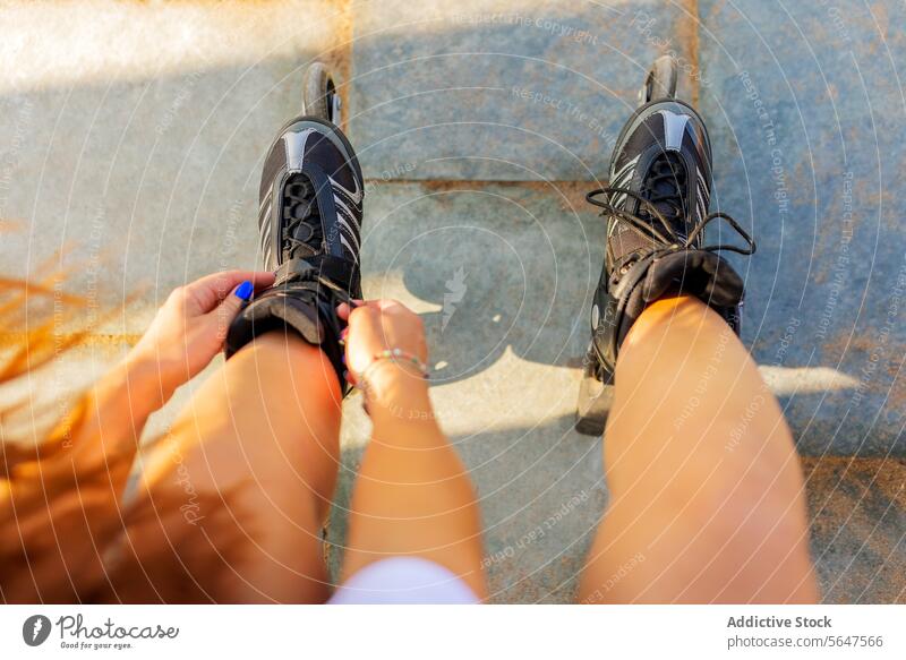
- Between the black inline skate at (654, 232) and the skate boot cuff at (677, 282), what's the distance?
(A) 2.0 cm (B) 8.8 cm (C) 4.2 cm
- B
